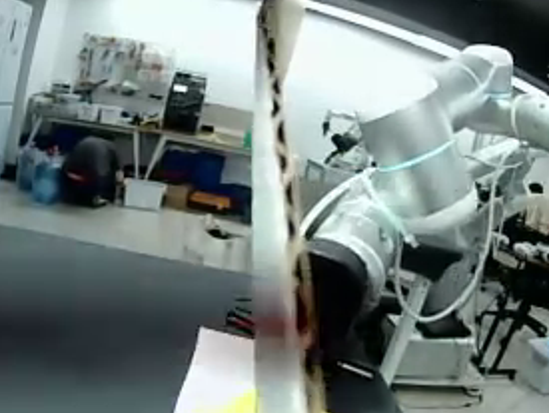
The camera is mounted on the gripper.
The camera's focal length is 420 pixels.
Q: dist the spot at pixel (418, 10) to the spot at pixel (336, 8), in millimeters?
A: 978 mm
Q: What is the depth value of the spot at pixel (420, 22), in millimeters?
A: 4434 mm
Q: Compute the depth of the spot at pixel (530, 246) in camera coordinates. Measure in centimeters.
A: 194.6 cm
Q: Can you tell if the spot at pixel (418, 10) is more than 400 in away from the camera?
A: no
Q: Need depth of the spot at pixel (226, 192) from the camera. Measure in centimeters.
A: 453.2 cm
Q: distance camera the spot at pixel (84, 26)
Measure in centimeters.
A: 445.7 cm
